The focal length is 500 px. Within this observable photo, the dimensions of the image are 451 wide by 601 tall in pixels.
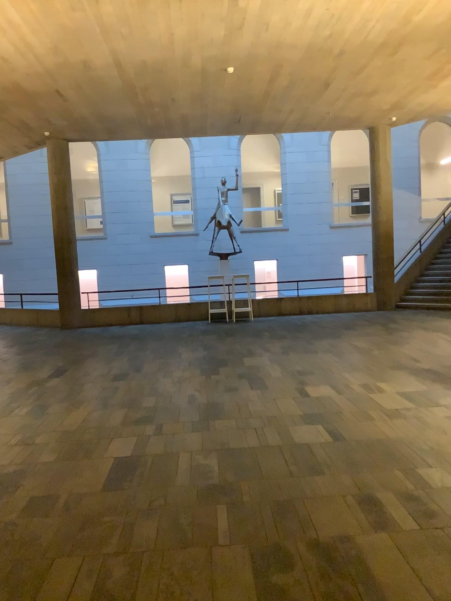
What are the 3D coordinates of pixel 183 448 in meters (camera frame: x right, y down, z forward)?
(-0.34, 1.26, 4.07)

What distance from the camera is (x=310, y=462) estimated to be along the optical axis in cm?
369

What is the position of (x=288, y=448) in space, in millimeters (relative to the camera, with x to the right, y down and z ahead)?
(512, 1230, 3971)

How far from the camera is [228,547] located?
8.77 feet

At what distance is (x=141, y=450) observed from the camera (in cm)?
405

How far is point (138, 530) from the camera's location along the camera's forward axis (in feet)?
9.41

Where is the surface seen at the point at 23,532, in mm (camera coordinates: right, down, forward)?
(-1160, 1380, 2881)

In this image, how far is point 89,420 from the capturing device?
4879mm

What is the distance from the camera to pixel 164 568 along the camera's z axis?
252 cm

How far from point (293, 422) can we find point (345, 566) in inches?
83.4

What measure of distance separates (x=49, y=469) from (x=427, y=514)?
2648 millimetres

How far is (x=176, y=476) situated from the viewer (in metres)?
3.55

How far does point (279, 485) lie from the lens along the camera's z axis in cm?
333

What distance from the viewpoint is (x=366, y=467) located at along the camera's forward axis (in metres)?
3.57
